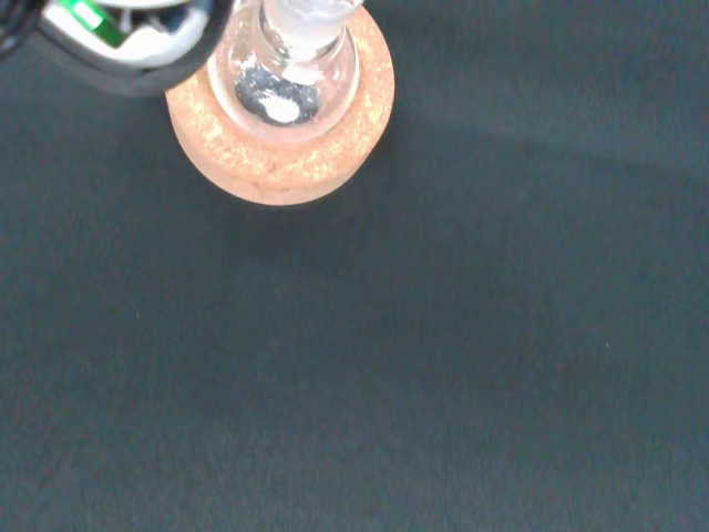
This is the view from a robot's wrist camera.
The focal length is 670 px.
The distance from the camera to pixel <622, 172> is 0.285 meters.
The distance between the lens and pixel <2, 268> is 0.230 meters.
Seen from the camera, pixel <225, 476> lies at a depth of 0.235 meters.
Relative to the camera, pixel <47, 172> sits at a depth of 0.237 meters.
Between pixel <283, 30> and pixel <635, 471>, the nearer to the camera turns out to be pixel <283, 30>.
